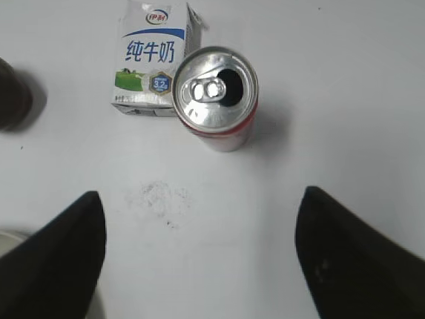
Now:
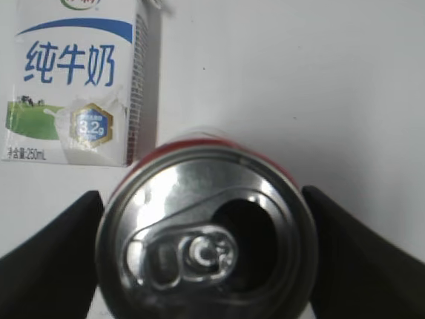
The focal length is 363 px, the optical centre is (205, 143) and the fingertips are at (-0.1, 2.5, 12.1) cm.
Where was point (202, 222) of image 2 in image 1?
[212, 77]
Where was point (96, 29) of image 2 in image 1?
[164, 33]
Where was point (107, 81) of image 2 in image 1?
[169, 60]
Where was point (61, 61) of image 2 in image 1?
[145, 50]
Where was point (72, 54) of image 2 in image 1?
[151, 46]
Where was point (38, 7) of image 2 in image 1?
[134, 23]
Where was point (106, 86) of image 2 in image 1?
[169, 62]
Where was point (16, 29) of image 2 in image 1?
[122, 34]
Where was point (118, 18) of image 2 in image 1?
[176, 27]
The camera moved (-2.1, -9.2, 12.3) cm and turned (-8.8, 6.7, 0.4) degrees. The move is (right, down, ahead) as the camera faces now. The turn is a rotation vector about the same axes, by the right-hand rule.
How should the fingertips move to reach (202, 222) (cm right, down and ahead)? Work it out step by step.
Same point in image 1: (212, 77)
Lens distortion: small
With the camera's turn undone = (212, 77) rotated by (8.8, -6.7, -0.4) degrees = (168, 17)
Disparity in y = 17 - 222 = -205 px
Pixels from centre = 17 - 143 = -126 px
Depth = (focal length * move down - pixels from centre * move ahead) / disparity = (363 * (-9.2) - (-126) * 12.3) / (-205) = (-3339.6 - (-1549.8)) / (-205) = -1789.8 / (-205) = 8.7 cm
Right of the camera = (x - centre x) * depth / focal length = (202 - 205) * 8.7 / 363 = -0.1 cm
Down from the camera = (y - centre y) * depth / focal length = (222 - 143) * 8.7 / 363 = 1.9 cm
From the fingertips = (right, down, depth) - fingertips = (-0.1, 1.9, 8.7) - (-0.1, 2.5, 12.1) = (0.0, -0.6, -3.4) cm
Between the fingers? no
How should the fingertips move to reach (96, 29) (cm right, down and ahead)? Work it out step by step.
Same point in image 1: (164, 33)
Lens distortion: small
With the camera's turn undone = (164, 33) rotated by (8.8, -6.7, -0.4) degrees = (115, -34)
Disparity in y = -34 - 29 = -63 px
Pixels from centre = -34 - 143 = -177 px
Depth = (focal length * move down - pixels from centre * move ahead) / disparity = (363 * (-9.2) - (-177) * 12.3) / (-63) = (-3339.6 - (-2177.1)) / (-63) = -1162.5 / (-63) = 18.5 cm
Right of the camera = (x - centre x) * depth / focal length = (96 - 205) * 18.5 / 363 = -5.6 cm
Down from the camera = (y - centre y) * depth / focal length = (29 - 143) * 18.5 / 363 = -5.8 cm
From the fingertips = (right, down, depth) - fingertips = (-5.6, -5.8, 18.5) - (-0.1, 2.5, 12.1) = (-5.5, -8.3, 6.4) cm
Between the fingers? no
